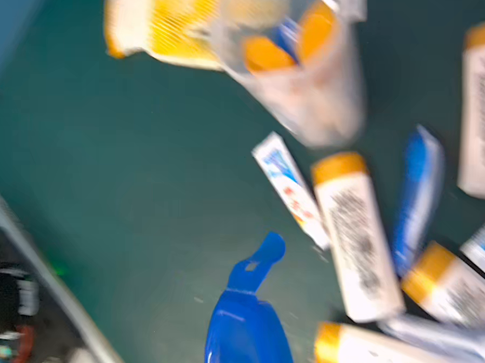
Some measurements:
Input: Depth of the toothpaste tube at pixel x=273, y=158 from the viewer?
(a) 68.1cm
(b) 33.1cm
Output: b
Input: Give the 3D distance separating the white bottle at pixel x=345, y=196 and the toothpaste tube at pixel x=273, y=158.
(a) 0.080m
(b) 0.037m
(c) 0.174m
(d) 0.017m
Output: a
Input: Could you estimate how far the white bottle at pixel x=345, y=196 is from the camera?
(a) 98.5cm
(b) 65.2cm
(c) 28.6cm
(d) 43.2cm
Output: c
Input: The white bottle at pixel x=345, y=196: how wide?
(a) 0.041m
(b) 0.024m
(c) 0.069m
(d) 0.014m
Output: a
